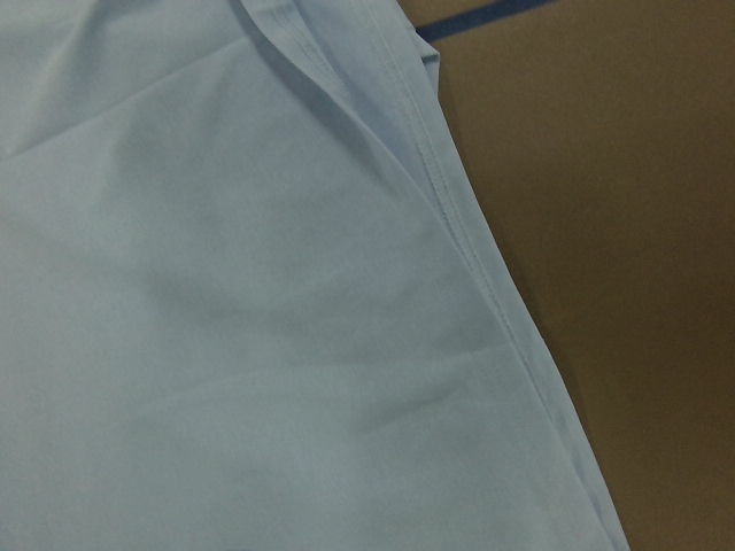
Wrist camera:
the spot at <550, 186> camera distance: 10.3 inches
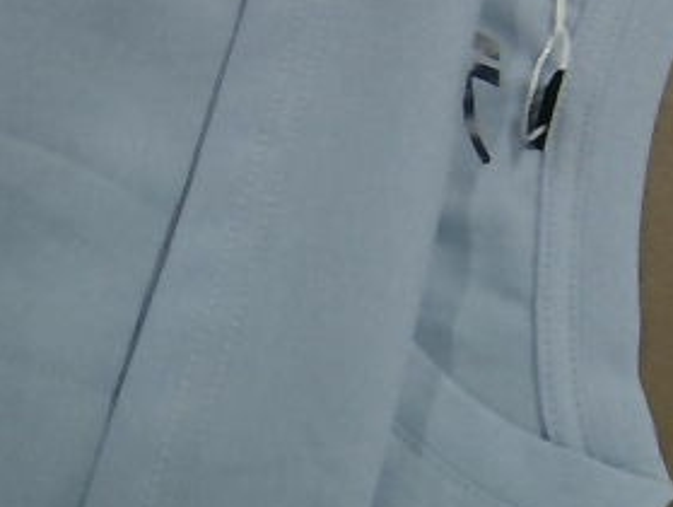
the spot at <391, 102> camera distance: 10.5 inches
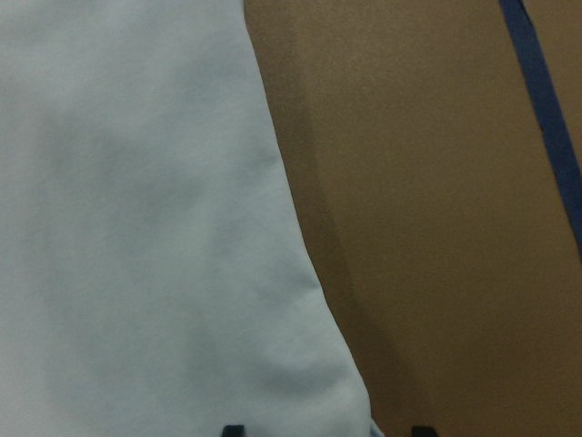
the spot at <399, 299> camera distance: 6.4 inches
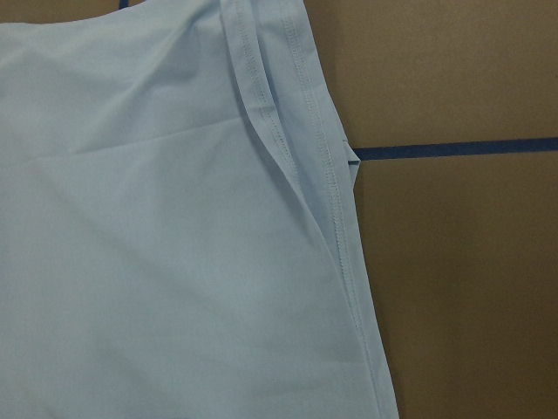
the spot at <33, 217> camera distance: 14.6 inches
